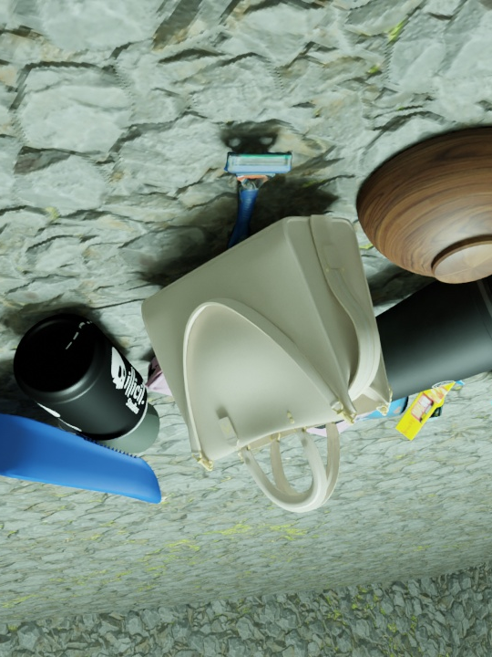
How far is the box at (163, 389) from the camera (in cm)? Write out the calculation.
Opposite edges: (148, 369), (384, 415)
Physical size ~ 24.5 cm
Apparent size = sqrt((384 - 148)**2 + (415 - 369)**2) = 240 px
Focal length ~ 840 px
Depth = focal length * physical size / apparent size = 840 * 24.5 / 240 = 85.8 cm
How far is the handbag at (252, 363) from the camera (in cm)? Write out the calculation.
Opposite edges: (227, 249), (324, 502)
Physical size ~ 20.5 cm
Apparent size = sqrt((324 - 227)**2 + (502 - 249)**2) = 271 px
Depth = focal length * physical size / apparent size = 840 * 20.5 / 271 = 63.5 cm
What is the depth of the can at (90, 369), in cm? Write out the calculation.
Opposite edges: (28, 329), (135, 429)
Physical size ~ 13.1 cm
Apparent size = sqrt((135 - 28)**2 + (429 - 329)**2) = 146 px
Depth = focal length * physical size / apparent size = 840 * 13.1 / 146 = 75.4 cm
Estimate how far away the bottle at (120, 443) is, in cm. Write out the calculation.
Opposite edges: (59, 427), (156, 409)
Physical size ~ 10.4 cm
Apparent size = sqrt((156 - 59)**2 + (427 - 409)**2) = 99 px
Depth = focal length * physical size / apparent size = 840 * 10.4 / 99 = 88.2 cm
